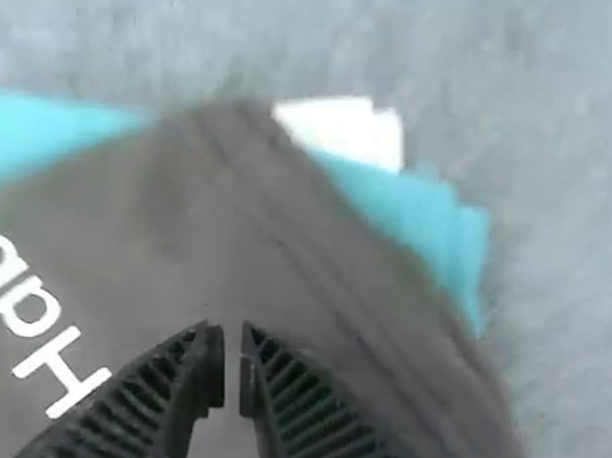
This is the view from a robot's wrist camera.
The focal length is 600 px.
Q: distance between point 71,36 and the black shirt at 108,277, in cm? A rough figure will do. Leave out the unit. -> 10
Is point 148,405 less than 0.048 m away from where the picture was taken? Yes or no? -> no
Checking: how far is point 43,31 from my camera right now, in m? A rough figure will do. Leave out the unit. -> 0.21
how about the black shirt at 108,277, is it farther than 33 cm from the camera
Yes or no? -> no
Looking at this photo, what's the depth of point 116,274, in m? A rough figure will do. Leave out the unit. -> 0.17
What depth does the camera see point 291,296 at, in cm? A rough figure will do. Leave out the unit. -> 18
